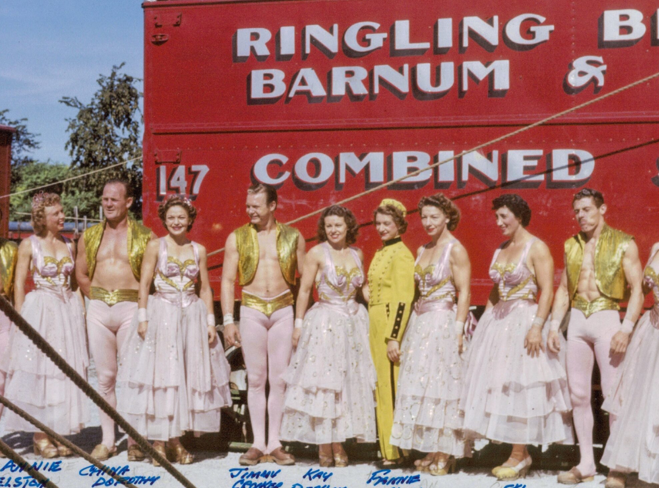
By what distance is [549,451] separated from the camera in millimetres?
5679

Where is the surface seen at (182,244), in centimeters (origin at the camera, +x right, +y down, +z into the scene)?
(-95, 1, 556)

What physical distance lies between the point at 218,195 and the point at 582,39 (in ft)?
8.51

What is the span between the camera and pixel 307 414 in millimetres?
5263

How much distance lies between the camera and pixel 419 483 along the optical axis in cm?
495

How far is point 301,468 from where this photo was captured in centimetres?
535

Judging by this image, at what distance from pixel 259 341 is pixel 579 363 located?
2.01 metres

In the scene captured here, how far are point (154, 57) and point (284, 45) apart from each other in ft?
3.03

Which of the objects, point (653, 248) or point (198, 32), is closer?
point (653, 248)

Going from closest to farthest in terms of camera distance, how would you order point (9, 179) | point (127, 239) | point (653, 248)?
point (653, 248) → point (127, 239) → point (9, 179)

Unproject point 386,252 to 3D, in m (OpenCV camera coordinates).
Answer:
(0.36, 0.05, 5.33)

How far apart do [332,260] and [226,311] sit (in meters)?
0.75

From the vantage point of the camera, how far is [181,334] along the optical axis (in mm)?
5502

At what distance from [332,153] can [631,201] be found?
194 cm

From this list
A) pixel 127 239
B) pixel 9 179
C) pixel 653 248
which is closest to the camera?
pixel 653 248

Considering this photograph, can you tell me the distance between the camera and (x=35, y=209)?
224 inches

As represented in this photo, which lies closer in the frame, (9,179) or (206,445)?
(206,445)

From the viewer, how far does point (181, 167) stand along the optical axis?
5901mm

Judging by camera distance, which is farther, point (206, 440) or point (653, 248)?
point (206, 440)

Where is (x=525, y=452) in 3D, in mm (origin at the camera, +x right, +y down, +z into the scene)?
(1189, 1269, 5101)

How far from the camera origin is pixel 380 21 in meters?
5.57

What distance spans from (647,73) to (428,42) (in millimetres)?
1390

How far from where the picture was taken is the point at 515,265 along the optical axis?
5016 millimetres
